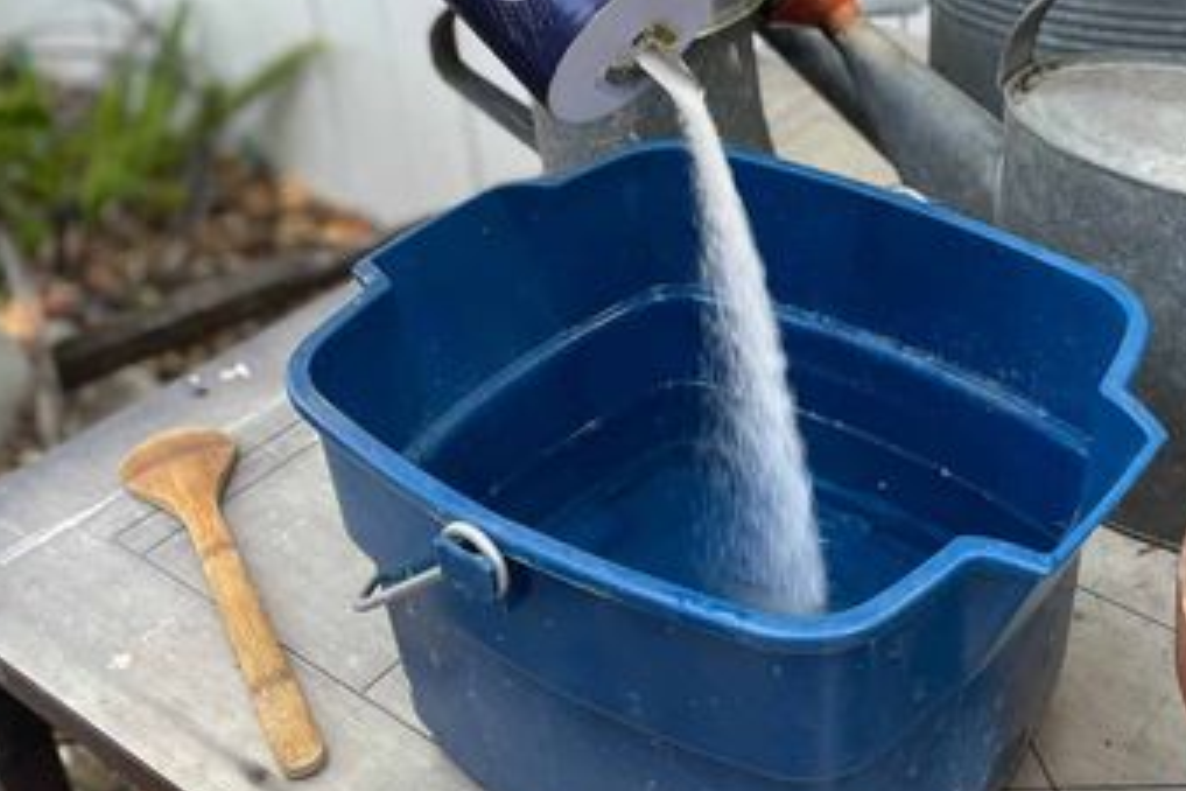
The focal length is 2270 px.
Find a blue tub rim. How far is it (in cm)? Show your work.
Pixel: (687, 596)
Edges: (295, 407), (1149, 456)
Apparent span = √((1149 - 295)² + (456 - 407)²) = 855 px
Real span ≈ 27.0 cm
Distance from the camera = focal length × real span / apparent span = 2270 × 27.0 / 855 = 71.7 cm
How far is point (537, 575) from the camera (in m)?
0.750
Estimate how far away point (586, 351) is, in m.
0.973
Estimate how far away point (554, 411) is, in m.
0.965
